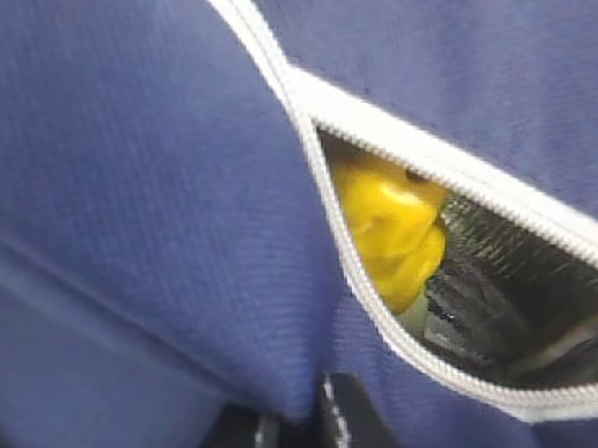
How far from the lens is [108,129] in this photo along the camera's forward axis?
0.091m

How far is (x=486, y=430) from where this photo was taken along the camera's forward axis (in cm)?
12.9

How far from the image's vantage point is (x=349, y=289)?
0.119m

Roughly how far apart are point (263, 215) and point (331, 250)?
0.018m

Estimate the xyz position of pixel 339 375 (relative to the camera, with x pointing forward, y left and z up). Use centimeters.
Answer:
(11.3, -0.6, -2.1)

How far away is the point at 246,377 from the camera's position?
0.095 metres

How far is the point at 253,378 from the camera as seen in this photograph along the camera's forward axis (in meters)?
0.095

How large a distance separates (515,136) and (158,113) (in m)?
0.055

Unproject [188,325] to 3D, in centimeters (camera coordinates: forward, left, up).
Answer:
(9.1, 1.3, -1.1)

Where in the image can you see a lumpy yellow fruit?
(388, 232)

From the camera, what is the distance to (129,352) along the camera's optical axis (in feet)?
0.337

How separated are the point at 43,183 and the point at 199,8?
0.103ft

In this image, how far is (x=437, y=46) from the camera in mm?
121

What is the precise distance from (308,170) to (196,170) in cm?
1.9

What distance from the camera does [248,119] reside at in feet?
0.328

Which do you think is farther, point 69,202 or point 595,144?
point 595,144
